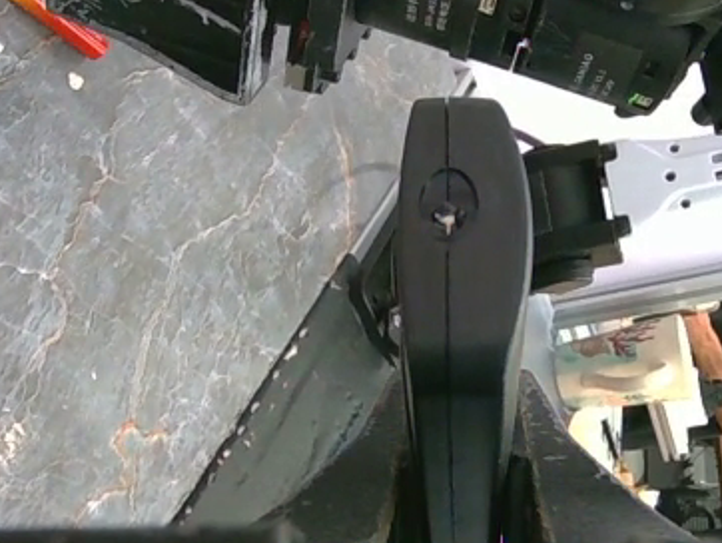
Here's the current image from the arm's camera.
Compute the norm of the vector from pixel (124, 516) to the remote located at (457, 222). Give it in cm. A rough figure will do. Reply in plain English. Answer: The vector from pixel (124, 516) to the remote located at (457, 222) has a length of 25 centimeters.
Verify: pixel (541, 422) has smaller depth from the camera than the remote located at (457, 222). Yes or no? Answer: No.
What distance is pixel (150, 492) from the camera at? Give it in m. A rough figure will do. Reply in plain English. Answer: In this image, the depth of pixel (150, 492) is roughly 0.30 meters.
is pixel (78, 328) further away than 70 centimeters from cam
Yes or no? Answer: No.
